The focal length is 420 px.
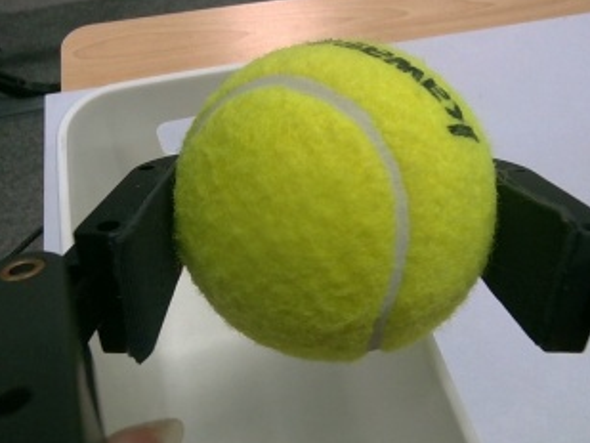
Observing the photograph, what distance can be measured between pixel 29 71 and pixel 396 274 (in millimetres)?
1500

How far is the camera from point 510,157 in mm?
266

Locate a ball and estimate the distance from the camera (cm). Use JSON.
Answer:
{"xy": [335, 199], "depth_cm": 7.2}

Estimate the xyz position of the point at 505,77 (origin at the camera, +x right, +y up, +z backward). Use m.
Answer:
(0.155, 0.107, -0.303)

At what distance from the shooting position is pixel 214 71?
0.161 meters

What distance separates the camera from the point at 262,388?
0.632 feet

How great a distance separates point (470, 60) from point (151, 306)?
311 millimetres

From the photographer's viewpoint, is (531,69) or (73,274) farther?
(531,69)

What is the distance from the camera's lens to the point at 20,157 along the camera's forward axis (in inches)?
42.74

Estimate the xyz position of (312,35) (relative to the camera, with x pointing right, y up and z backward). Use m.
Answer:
(0.015, 0.159, -0.352)

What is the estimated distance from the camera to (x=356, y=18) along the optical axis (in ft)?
1.200

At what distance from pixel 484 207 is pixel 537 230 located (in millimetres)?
13

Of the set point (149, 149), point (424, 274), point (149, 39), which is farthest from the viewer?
point (149, 39)

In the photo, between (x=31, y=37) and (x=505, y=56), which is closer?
(x=505, y=56)

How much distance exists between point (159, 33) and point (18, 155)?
3.151 ft

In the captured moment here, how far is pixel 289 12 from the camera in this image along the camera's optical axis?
1.201ft

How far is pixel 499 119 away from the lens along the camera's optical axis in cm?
28.2

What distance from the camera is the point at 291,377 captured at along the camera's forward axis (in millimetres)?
194
